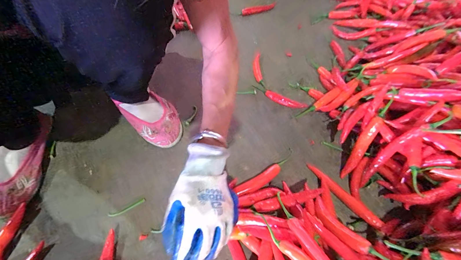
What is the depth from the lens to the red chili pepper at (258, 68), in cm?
59.6
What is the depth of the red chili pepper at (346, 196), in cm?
40.5
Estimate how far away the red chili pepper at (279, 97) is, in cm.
54.4
